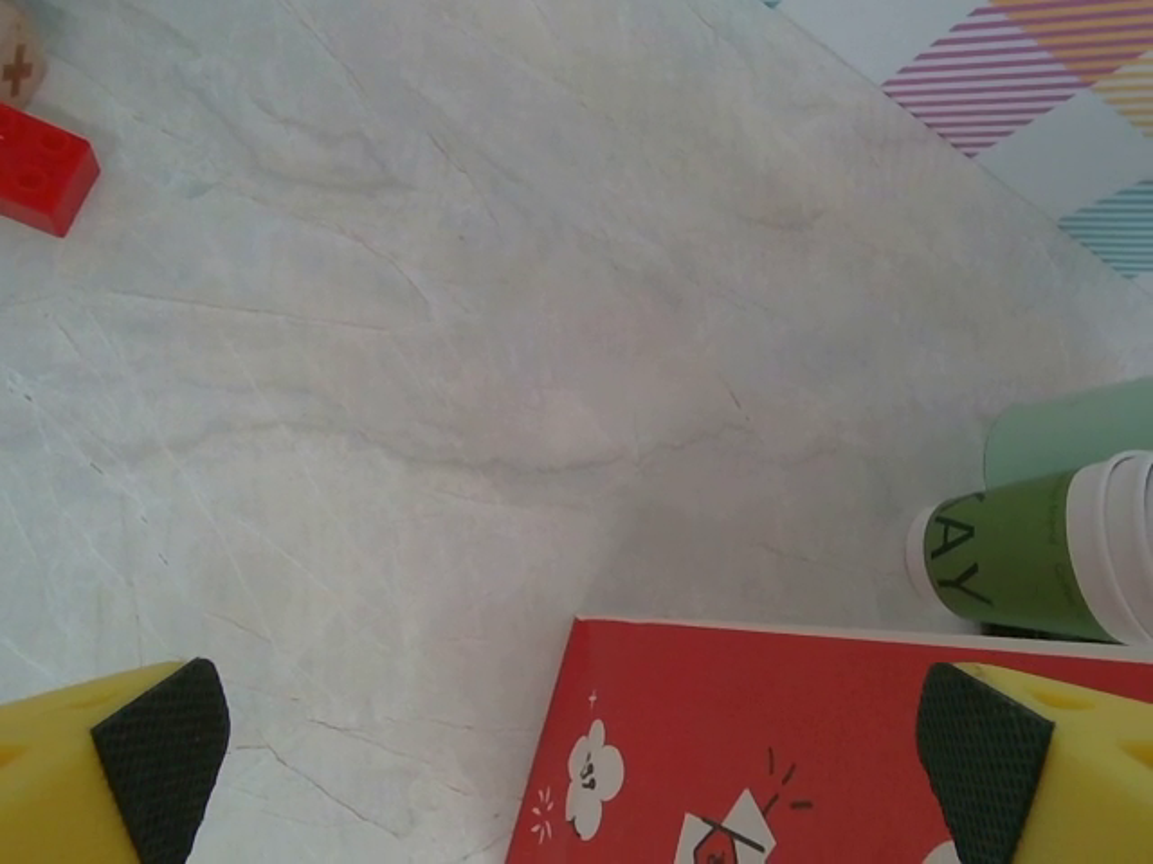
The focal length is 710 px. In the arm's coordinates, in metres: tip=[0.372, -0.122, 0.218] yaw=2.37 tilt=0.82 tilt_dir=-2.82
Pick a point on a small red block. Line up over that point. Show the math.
Small red block: pixel (40, 168)
Where the gripper would land: (340, 646)
Gap right in the image ≈ -0.112 m
Gap up in the image ≈ 0.161 m
Image right, in the arm's axes = (cos(yaw), sin(yaw)) = (cos(2.37), sin(2.37)) = (-0.717, 0.697)
Image up, in the arm's axes = (-sin(yaw), cos(yaw)) = (-0.697, -0.717)
Move = gap right * image right + gap up * image up = -0.112 * (-0.717, 0.697) + 0.161 * (-0.697, -0.717) = (-0.032, -0.194) m
Target = tip + move = (0.372, -0.122) + (-0.032, -0.194) = (0.340, -0.316) m
Length of the move = sqrt((-0.032)^2 + (-0.194)^2) = 0.197 m
Lined up before the move (within 0.02 m)? 0.197 >= 0.02, so no
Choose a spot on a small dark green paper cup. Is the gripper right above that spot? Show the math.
Small dark green paper cup: pixel (1009, 555)
Where the gripper would land: (340, 646)
Gap right in the image ≈ 0.288 m
Gap up in the image ≈ 0.035 m
Image right, in the arm's axes = (cos(yaw), sin(yaw)) = (cos(2.37), sin(2.37)) = (-0.717, 0.697)
Image up, in the arm's axes = (-sin(yaw), cos(yaw)) = (-0.697, -0.717)
Move = gap right * image right + gap up * image up = 0.288 * (-0.717, 0.697) + 0.035 * (-0.697, -0.717) = (-0.231, 0.176) m
Target = tip + move = (0.372, -0.122) + (-0.231, 0.176) = (0.141, 0.054) m
Length of the move = sqrt((-0.231)^2 + 0.176^2) = 0.290 m
Lined up (within 0.02 m)? 0.290 >= 0.02, so no
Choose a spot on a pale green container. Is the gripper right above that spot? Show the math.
Pale green container: pixel (1078, 432)
Where the gripper would land: (340, 646)
Gap right in the image ≈ 0.377 m
Gap up in the image ≈ 0.104 m
Image right, in the arm's axes = (cos(yaw), sin(yaw)) = (cos(2.37), sin(2.37)) = (-0.717, 0.697)
Image up, in the arm's axes = (-sin(yaw), cos(yaw)) = (-0.697, -0.717)
Move = gap right * image right + gap up * image up = 0.377 * (-0.717, 0.697) + 0.104 * (-0.697, -0.717) = (-0.343, 0.188) m
Target = tip + move = (0.372, -0.122) + (-0.343, 0.188) = (0.029, 0.066) m
Length of the move = sqrt((-0.343)^2 + 0.188^2) = 0.391 m
Lined up (within 0.02 m)? 0.391 >= 0.02, so no
